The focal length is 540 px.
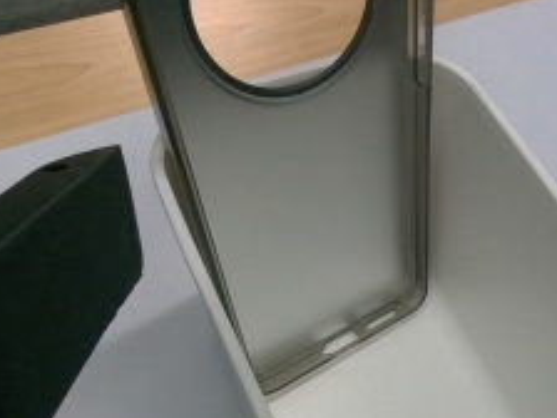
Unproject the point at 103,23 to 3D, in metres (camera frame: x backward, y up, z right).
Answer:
(-0.337, 0.109, -0.100)

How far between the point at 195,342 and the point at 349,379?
0.197 feet

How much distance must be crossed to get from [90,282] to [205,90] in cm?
6.6

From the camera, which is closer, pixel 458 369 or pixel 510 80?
pixel 458 369

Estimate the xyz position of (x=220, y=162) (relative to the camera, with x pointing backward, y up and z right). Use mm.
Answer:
(-148, 12, -15)

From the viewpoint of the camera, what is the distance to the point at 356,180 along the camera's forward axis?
17.5cm

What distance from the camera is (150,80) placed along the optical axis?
0.125m

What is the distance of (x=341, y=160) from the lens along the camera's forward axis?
0.551ft

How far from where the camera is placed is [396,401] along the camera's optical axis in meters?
0.196

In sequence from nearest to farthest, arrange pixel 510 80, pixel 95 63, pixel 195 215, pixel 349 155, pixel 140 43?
pixel 140 43
pixel 195 215
pixel 349 155
pixel 510 80
pixel 95 63

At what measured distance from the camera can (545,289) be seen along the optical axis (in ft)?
0.491

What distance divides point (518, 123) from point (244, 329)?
18.8 cm

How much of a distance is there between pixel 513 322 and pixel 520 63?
0.617 ft

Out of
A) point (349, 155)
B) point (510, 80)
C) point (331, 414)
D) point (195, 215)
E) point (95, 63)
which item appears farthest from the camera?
point (95, 63)

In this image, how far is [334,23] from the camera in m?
0.342

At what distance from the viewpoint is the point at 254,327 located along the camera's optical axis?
0.185 m

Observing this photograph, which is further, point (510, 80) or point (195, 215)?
point (510, 80)

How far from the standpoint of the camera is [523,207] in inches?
5.89

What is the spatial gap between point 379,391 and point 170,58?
0.456 feet

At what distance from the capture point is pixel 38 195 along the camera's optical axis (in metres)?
0.078

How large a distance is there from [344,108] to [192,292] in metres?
0.104

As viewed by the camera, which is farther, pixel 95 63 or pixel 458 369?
pixel 95 63

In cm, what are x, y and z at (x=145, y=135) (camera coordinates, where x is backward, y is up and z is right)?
(-26.6, 3.4, -6.1)
